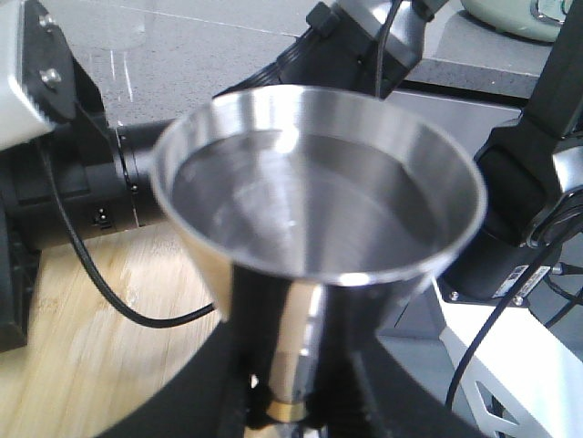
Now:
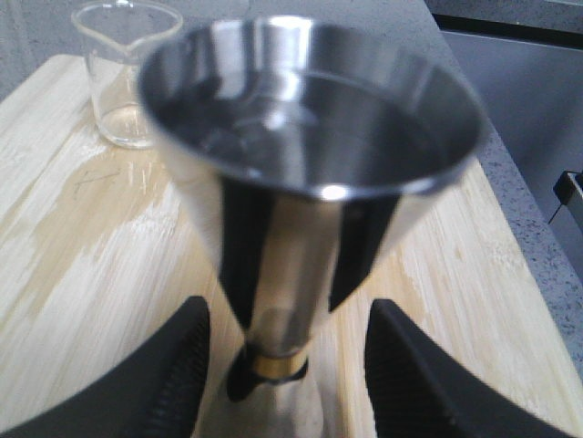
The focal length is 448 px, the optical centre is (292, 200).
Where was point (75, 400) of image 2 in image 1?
on the gripper
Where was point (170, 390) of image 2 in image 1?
on the gripper
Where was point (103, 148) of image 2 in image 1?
out of view
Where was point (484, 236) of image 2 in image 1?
hidden
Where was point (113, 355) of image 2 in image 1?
out of view
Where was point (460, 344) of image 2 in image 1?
out of view
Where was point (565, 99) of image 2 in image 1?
hidden
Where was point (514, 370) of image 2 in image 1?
out of view
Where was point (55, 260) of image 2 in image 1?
out of view
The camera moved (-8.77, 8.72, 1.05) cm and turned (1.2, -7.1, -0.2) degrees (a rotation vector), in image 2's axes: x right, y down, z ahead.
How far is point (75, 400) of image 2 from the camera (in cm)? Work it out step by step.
Match in image 1: it moves with the camera, so can't triangulate
Estimated depth: about 6.9 cm
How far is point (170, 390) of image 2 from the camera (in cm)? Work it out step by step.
Match in image 1: it moves with the camera, so can't triangulate
Estimated depth: about 8.0 cm
